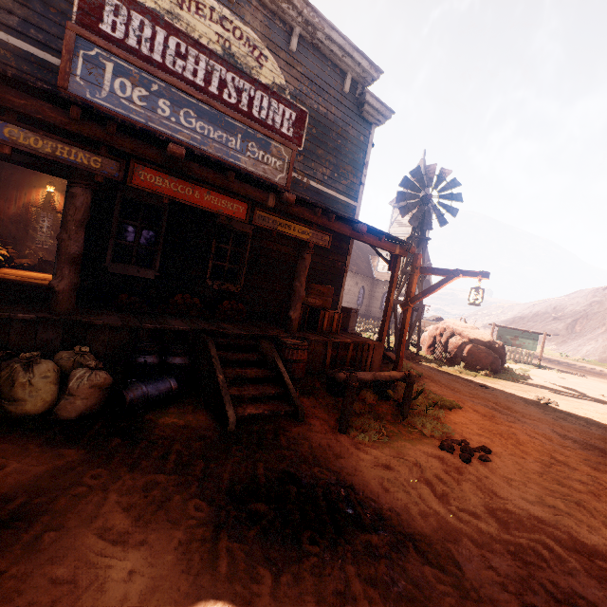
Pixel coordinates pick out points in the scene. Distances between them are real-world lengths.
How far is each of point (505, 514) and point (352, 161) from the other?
904 centimetres

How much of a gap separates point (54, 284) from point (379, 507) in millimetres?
4883

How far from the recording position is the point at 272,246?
8.11 meters

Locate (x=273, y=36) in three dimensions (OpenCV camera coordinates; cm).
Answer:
(-72, -646, 735)

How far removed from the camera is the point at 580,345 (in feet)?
132

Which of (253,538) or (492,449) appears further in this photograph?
(492,449)

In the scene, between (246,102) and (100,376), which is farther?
(246,102)

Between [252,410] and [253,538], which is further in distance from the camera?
[252,410]

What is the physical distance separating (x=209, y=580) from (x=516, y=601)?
2243 millimetres

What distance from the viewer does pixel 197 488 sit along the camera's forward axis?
9.27 feet

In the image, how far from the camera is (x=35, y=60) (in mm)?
5012

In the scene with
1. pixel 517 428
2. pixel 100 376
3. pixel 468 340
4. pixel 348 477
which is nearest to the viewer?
pixel 348 477

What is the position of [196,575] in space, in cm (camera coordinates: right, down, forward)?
(-71, 180, 201)

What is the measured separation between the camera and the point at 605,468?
5086 mm

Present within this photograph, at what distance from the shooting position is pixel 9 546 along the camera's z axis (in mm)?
1966

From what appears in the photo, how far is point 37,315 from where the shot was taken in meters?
3.98

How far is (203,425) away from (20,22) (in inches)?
274

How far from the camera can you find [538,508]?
351cm

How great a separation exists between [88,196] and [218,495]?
4183 millimetres

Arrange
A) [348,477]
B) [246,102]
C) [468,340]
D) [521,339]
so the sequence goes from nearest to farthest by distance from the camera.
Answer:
1. [348,477]
2. [246,102]
3. [468,340]
4. [521,339]

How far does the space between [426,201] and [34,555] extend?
14.6 metres

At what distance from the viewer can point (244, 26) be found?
6.92 meters

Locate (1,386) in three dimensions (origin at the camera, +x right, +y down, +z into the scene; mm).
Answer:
(-3297, 906, 3312)
